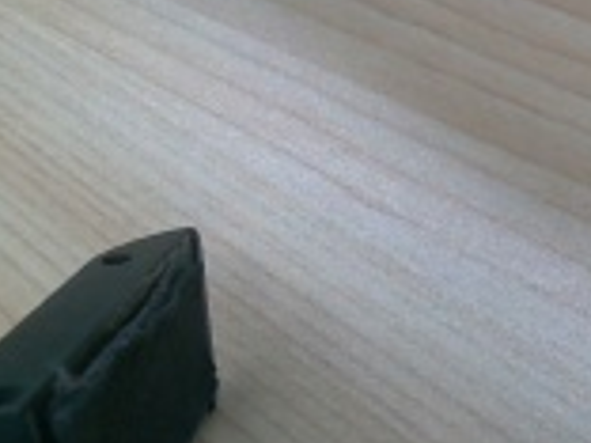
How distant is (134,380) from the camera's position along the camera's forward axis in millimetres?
74

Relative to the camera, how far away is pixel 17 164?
12.9cm

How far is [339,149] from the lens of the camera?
0.122m

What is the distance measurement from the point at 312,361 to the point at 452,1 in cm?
6.3

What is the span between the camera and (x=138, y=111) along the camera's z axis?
131mm

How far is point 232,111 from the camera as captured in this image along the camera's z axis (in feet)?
0.420

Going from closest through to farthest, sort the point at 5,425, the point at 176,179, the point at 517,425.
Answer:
the point at 5,425 < the point at 517,425 < the point at 176,179

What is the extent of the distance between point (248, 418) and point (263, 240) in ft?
0.081

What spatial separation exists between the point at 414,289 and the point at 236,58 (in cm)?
4.9

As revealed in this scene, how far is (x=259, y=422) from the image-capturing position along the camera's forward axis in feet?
0.344

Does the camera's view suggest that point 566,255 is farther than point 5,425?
Yes

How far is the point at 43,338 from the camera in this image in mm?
71

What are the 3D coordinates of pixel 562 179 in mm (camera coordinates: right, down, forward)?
(38, -6, 113)

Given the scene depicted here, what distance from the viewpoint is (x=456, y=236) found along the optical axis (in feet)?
0.368

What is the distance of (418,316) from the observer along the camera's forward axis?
4.23 inches

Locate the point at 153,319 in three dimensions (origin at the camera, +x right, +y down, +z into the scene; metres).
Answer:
(-0.012, 0.009, 0.078)

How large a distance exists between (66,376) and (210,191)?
58mm

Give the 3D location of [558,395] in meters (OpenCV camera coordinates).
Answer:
(0.033, 0.022, 0.099)

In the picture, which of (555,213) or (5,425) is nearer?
(5,425)

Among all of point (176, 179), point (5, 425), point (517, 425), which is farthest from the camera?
point (176, 179)

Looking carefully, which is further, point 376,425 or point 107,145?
point 107,145

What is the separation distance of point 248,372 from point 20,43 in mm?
68
